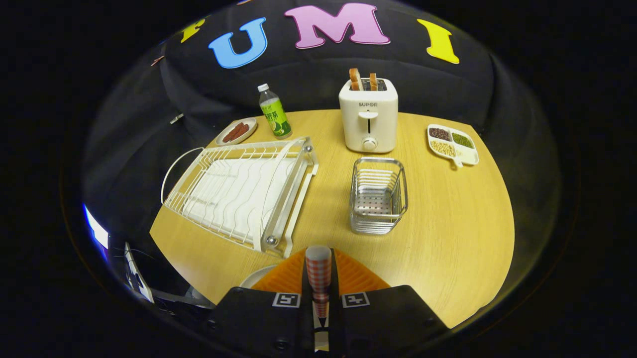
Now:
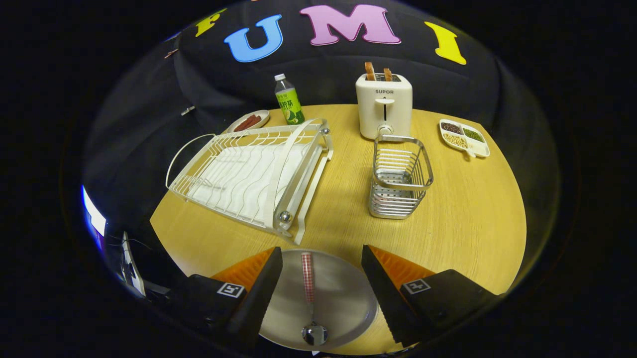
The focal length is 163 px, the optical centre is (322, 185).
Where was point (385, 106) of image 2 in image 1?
[369, 120]
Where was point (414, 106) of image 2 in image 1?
[401, 113]
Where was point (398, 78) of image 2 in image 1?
[384, 85]
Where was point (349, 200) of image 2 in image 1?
[333, 214]
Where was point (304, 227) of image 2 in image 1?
[292, 242]
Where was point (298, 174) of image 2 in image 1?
[284, 195]
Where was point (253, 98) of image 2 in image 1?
[240, 104]
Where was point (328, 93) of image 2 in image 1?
[314, 98]
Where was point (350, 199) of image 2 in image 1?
[334, 213]
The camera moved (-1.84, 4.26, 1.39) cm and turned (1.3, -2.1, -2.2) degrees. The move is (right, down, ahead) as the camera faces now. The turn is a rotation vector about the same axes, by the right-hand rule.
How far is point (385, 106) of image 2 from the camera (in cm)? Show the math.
In image 1: (369, 120)
Lens distortion: too large to triangulate
Depth by eye ≈ 27.2 cm
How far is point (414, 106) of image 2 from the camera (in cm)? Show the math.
In image 1: (401, 113)
Lens distortion: too large to triangulate
Depth by eye ≈ 53.1 cm
